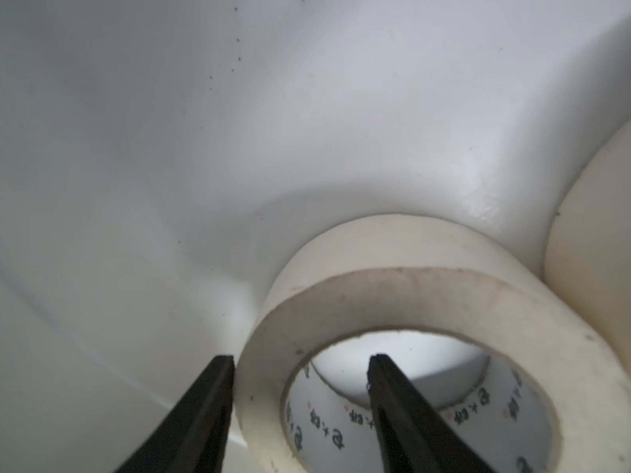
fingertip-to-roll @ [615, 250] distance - 9 cm
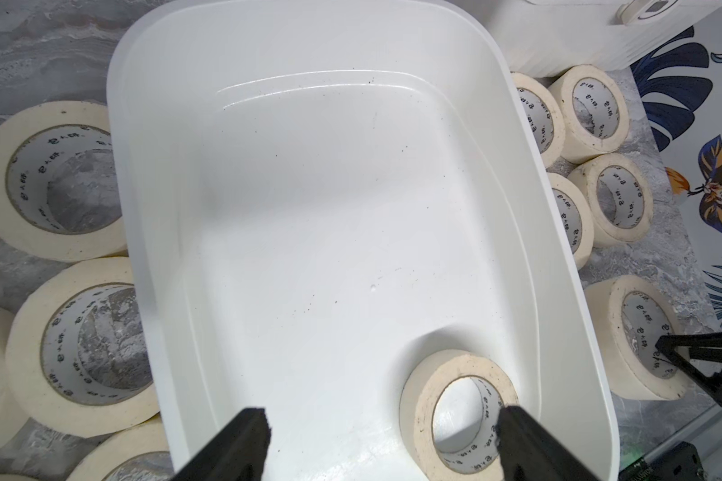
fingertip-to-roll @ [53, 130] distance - 31 cm
